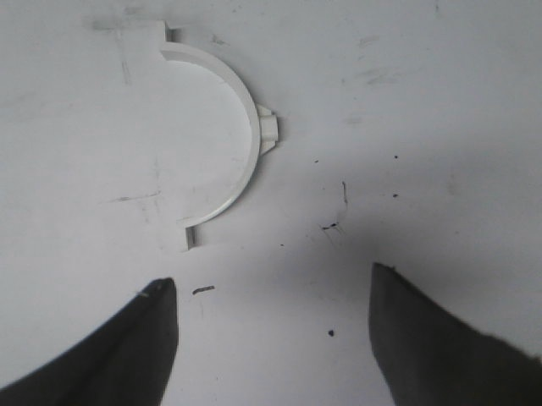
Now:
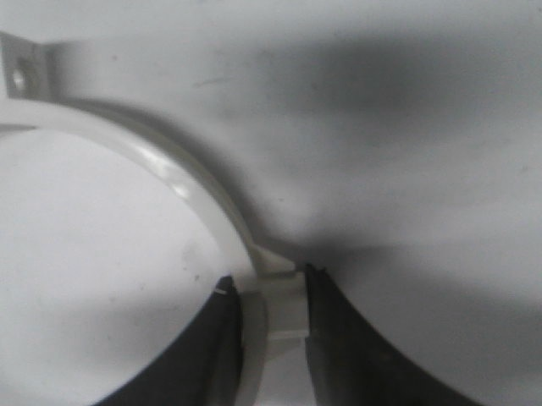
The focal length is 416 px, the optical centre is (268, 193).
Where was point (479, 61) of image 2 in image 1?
[16, 65]
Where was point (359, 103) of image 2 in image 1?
out of view
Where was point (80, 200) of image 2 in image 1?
out of view
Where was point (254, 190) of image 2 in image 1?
out of view
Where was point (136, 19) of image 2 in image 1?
out of view
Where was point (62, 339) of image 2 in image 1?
out of view
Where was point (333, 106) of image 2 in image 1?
out of view
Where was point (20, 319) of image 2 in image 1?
out of view
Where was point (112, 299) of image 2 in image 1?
out of view
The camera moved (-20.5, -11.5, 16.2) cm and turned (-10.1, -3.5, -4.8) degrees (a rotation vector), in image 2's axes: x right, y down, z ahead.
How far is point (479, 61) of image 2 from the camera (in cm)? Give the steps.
Same point in image 1: (16, 65)
Lens distortion: small
With the camera's turn undone = (16, 65) rotated by (10.1, 3.5, 4.8) degrees = (47, -36)
Parallax in x = 47 - 479 = -432 px
Pixels from centre = 47 - 268 = -221 px
Depth = (focal length * move right - pixels from centre * move ahead) / parallax = (416 * (-20.5) - (-221) * 16.2) / (-432) = (-8528 - (-3580.2)) / (-432) = -4947.8 / (-432) = 11.5 cm
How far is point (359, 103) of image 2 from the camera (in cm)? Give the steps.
Same point in image 1: out of view, so can't triangulate
Depth ~ 12.0 cm
